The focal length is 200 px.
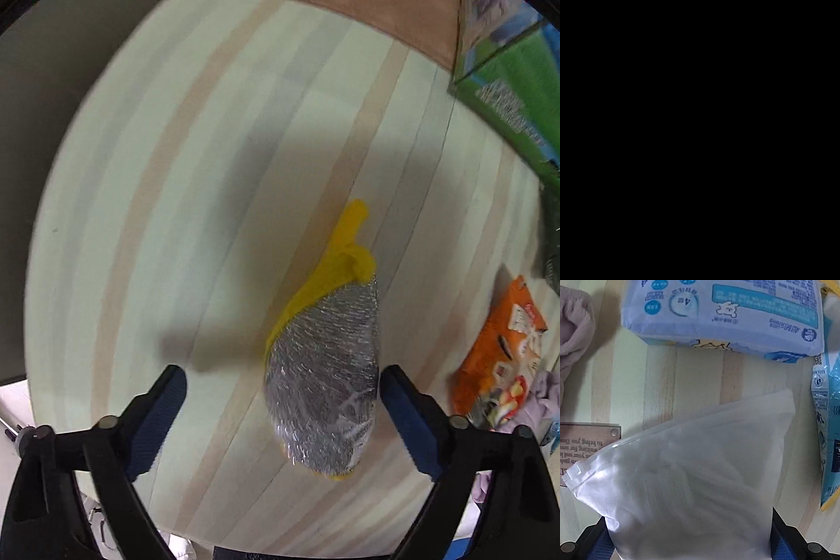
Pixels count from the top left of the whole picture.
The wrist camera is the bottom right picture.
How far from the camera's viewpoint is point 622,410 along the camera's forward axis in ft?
0.426

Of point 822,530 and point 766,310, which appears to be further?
point 822,530

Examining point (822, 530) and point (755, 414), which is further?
point (822, 530)

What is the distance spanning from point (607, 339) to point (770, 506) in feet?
0.468

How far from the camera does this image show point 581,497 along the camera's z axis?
0.089 m

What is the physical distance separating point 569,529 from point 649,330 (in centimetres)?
18.1

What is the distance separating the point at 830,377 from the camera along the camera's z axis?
111mm

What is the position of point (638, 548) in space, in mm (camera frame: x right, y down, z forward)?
(-31, 63, 83)

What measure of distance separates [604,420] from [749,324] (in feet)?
0.356

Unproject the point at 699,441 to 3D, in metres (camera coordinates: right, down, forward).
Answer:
(0.000, 0.009, 0.088)

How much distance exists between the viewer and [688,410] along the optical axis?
0.133 metres

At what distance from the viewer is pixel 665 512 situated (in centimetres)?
8.4

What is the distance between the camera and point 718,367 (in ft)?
0.426

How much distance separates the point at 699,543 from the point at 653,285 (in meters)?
0.126

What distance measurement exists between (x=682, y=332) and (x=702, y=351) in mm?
44

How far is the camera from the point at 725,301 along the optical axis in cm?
8.1

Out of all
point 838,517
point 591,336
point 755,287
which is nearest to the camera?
point 755,287

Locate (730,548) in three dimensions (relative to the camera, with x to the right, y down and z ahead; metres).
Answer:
(0.016, 0.062, 0.084)

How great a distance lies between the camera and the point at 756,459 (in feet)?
0.295

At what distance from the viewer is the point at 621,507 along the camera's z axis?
8.4 cm

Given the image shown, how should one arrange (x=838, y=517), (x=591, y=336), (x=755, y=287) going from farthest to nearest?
1. (x=838, y=517)
2. (x=591, y=336)
3. (x=755, y=287)
